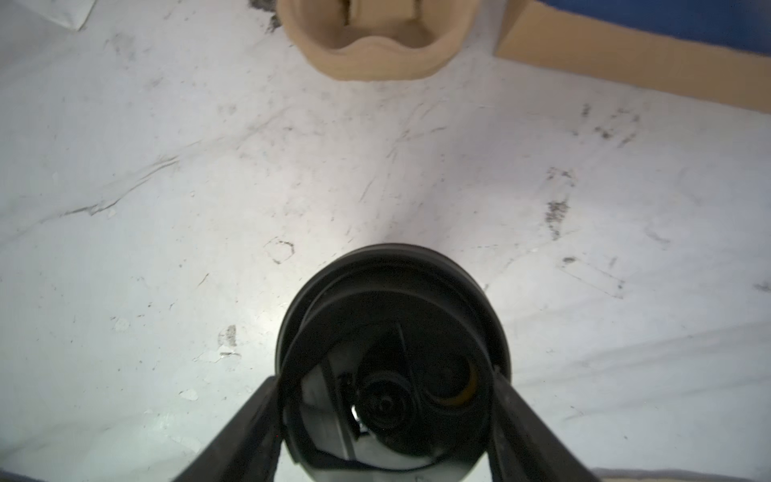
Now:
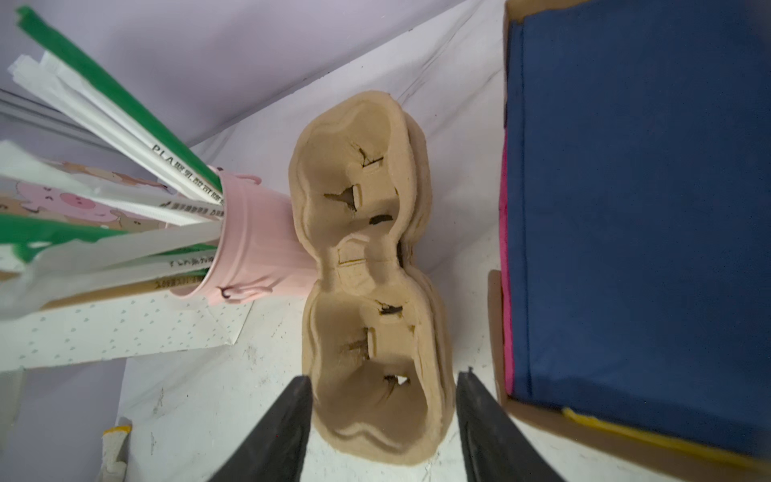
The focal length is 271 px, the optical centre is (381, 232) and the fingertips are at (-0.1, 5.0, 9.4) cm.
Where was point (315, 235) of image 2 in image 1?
out of view
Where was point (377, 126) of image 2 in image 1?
out of view
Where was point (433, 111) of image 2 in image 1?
out of view
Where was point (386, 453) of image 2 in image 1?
[404, 54]
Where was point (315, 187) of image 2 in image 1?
out of view
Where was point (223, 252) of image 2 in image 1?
out of view
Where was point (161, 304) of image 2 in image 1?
out of view
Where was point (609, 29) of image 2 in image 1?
out of view
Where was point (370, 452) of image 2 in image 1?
[377, 61]
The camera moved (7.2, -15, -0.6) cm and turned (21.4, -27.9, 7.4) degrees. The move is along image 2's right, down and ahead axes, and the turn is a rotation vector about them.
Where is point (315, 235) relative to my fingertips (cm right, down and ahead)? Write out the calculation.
Same point in image 1: out of view, so can't triangulate
Depth ≈ 20.5 cm
Right of the camera = (x − centre x) × depth ÷ focal length = (315 − 381) × 20.5 ÷ 271 = -5.0 cm
Down from the camera = (y − centre y) × depth ÷ focal length = (235 − 232) × 20.5 ÷ 271 = 0.2 cm
From the fingertips = (right, down, depth) − fingertips = (-5.0, 0.2, 20.5) − (-0.1, 5.0, 9.4) = (-4.9, -4.8, 11.1) cm
Would closing now pinch that exact spot? no
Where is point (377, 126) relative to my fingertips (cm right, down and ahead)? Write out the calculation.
Same point in image 1: out of view, so can't triangulate
Depth ≈ 18.8 cm
Right of the camera ≈ -0.3 cm
Down from the camera ≈ -6.9 cm
From the fingertips = (right, down, depth) − fingertips = (-0.3, -6.9, 18.8) − (-0.1, 5.0, 9.4) = (-0.2, -11.9, 9.4) cm
Would closing now pinch that exact spot? no
